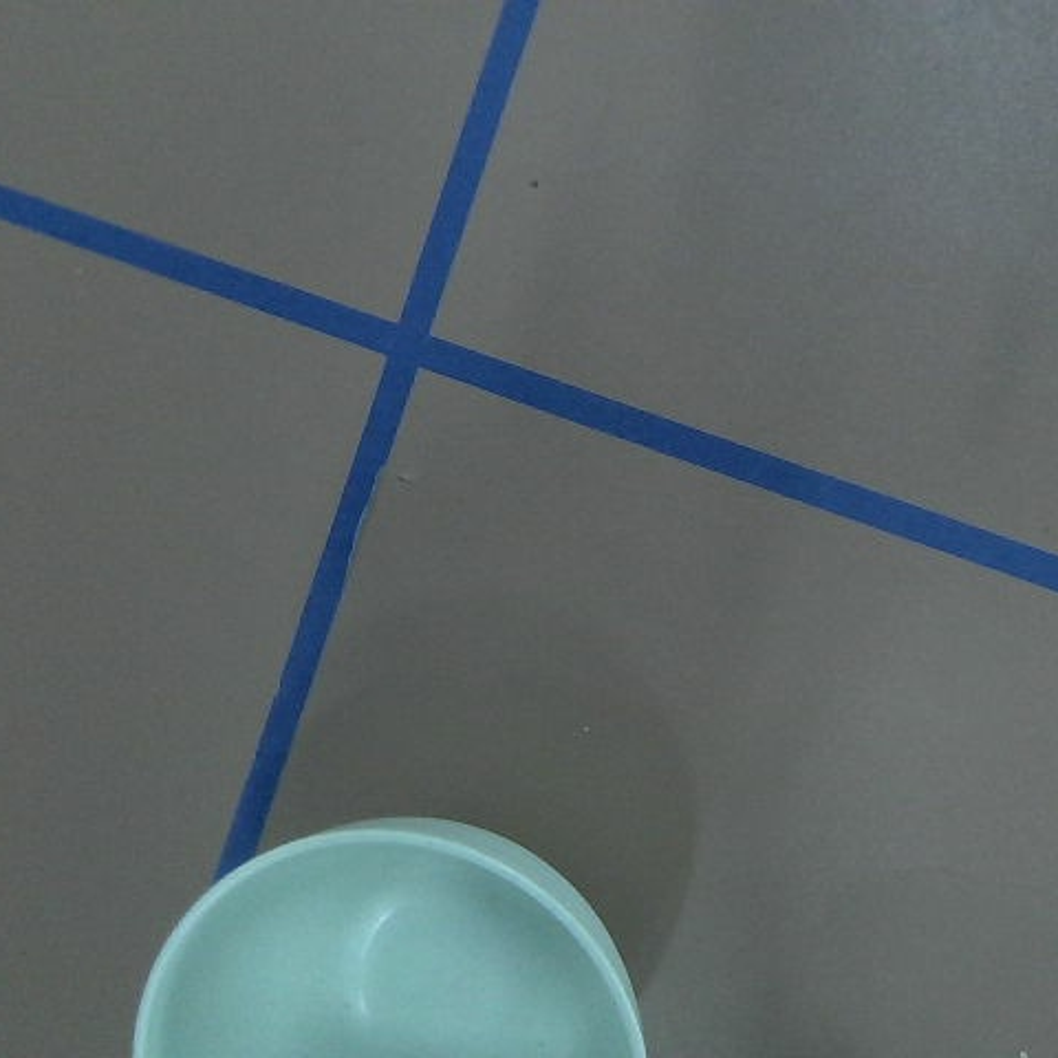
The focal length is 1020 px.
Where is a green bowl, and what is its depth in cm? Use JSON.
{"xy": [386, 937], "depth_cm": 29.9}
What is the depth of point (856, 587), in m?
0.29
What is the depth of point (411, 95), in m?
0.30
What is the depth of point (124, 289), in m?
0.30
